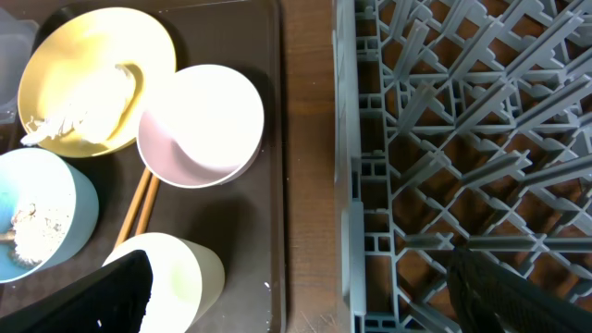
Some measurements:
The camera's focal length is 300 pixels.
**Question:** Relative to the TCP, is the blue bowl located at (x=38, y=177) off to the right? Reply YES or NO.
**Answer:** NO

**Question:** Please report the left/right offset of the yellow plate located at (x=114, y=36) from the gripper. (in metres)
**Answer:** 0.22 metres left, more or less.

**Question:** What's the distance from my viewpoint to the blue bowl, in metres?
**Answer:** Around 0.30 metres.

**Question:** Give the along-axis distance from the fingertip plane to the yellow plate. (in metres)
**Answer:** That'd be 0.31 metres.

